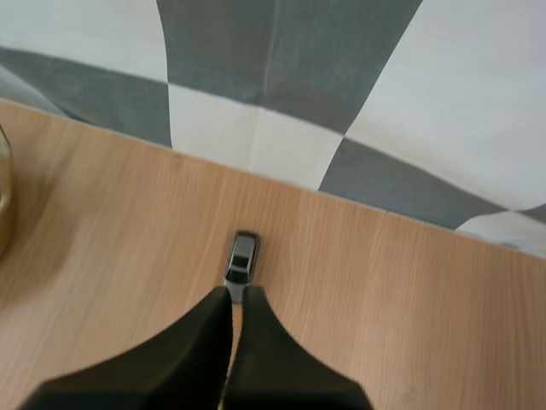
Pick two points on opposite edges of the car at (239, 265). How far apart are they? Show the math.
True size ≈ 2.4 cm
Opposite edges: (228, 263), (254, 269)
Apparent size = √((254 − 228)² + (269 − 263)²) = 27 px
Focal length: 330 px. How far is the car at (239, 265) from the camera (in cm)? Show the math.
Depth = focal length × true size / apparent size = 330 × 2.4 / 27 = 29.3 cm
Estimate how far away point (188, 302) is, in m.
0.303
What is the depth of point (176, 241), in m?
0.317
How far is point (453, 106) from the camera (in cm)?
21.3
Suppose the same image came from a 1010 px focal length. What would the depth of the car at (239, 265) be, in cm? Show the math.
Depth = focal length × true size / apparent size = 1010 × 2.4 / 27 = 89.8 cm
